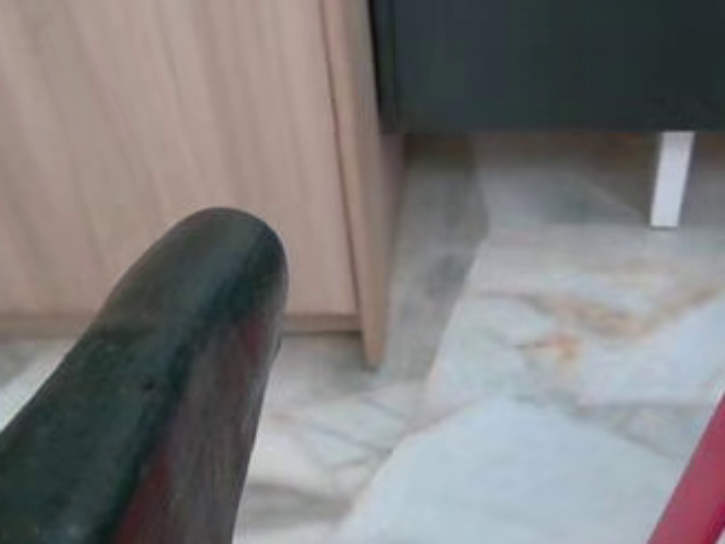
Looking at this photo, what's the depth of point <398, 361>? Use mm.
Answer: Its depth is about 1051 mm.
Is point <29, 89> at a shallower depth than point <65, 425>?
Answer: No
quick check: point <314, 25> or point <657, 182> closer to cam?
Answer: Should be point <314, 25>.
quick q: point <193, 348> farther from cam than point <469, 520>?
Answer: No
